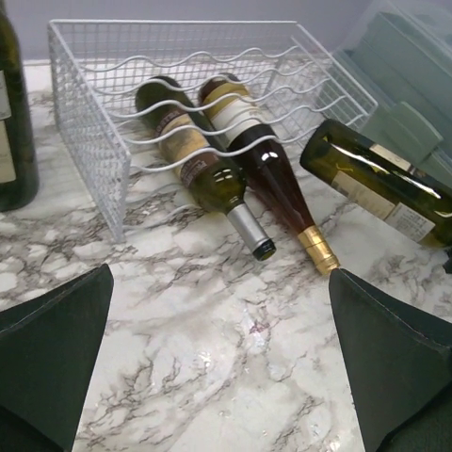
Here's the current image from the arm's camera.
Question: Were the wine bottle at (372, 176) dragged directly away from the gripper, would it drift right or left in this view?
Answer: right

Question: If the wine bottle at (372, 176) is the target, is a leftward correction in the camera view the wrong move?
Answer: yes

